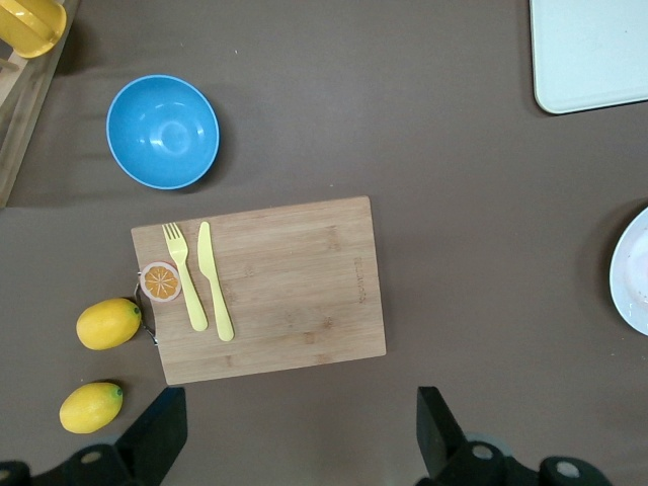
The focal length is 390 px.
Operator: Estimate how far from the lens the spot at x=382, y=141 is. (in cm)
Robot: ~53.8 centimetres
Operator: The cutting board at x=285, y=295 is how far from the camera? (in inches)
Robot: ~22.1 inches
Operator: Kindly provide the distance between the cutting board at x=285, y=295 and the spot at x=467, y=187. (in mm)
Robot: ~301 millimetres
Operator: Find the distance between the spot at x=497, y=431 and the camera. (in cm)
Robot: ~63.0 centimetres
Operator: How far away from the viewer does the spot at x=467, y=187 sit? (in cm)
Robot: ~55.6 centimetres
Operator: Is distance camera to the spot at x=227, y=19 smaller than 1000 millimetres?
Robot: Yes
